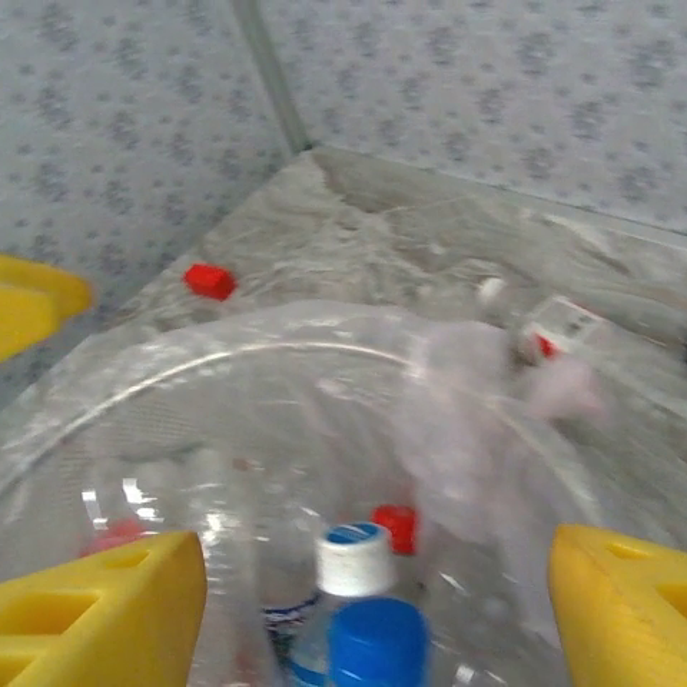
In camera coordinates, the blue cap seen at 377,644 has a depth of 0.163 m.
From the current fingertip position, the white cap seen at 352,558 is reached by moving 0.008 m to the left, 0.102 m down and 0.097 m forward.
According to the wrist camera, the blue cap seen at 377,644 sits relative to the claw's center line at 0.077 m down.
